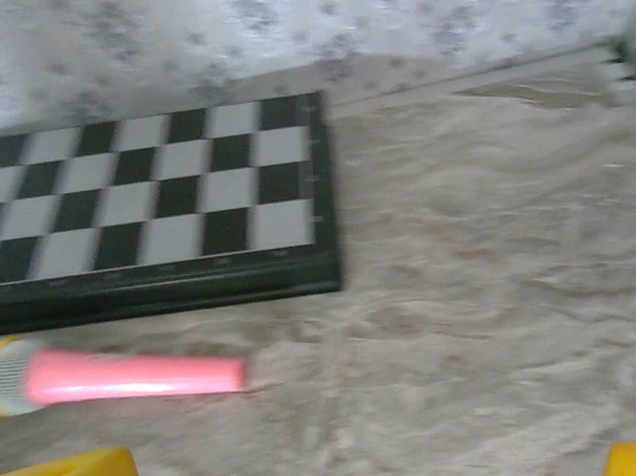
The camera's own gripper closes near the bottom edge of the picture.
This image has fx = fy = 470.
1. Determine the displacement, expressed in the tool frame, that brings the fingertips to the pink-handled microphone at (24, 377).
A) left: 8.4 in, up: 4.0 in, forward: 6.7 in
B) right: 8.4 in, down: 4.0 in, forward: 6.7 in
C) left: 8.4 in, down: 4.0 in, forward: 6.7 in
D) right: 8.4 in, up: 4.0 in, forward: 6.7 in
C)
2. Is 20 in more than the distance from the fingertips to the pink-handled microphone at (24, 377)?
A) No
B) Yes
B)
